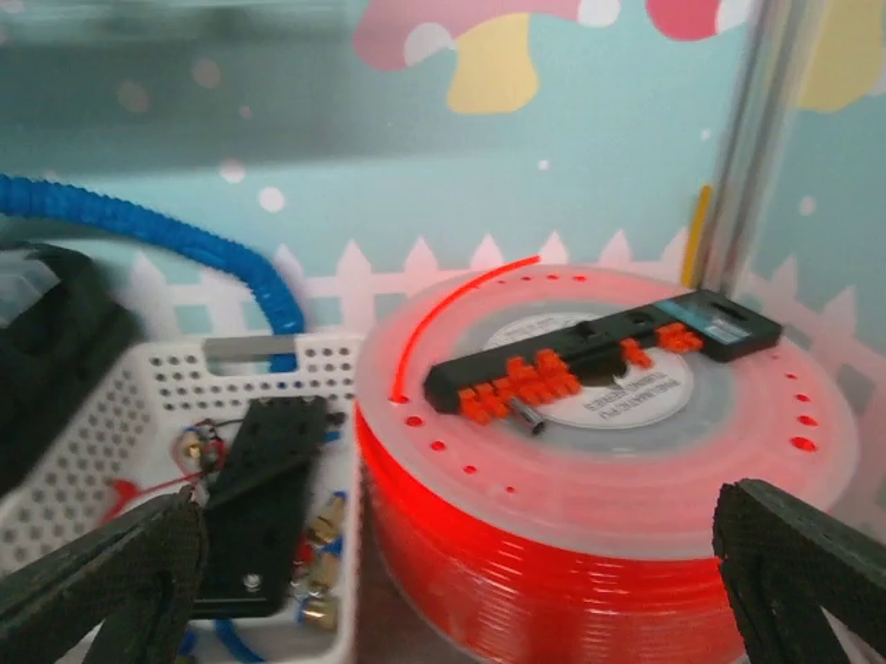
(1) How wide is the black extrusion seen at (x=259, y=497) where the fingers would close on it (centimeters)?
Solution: About 6.9 cm, judging by the image.
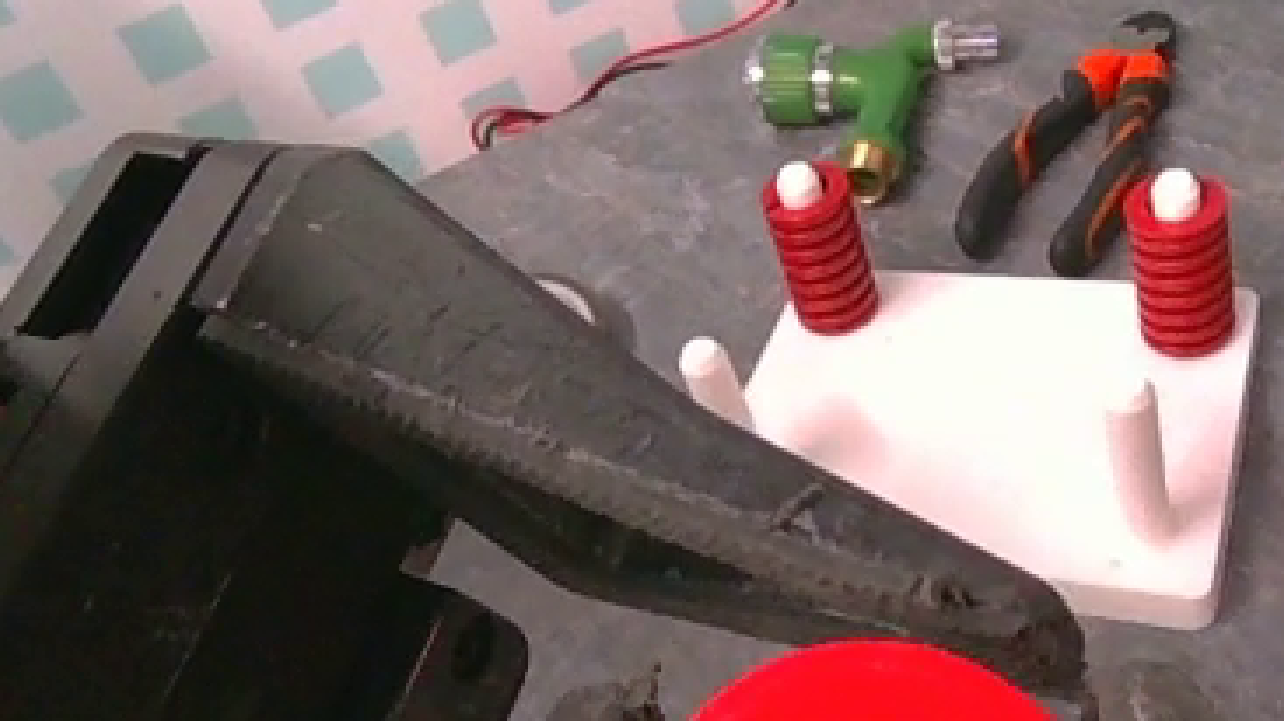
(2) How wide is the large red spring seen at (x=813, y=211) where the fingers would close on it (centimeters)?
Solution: About 2.7 cm, judging by the image.
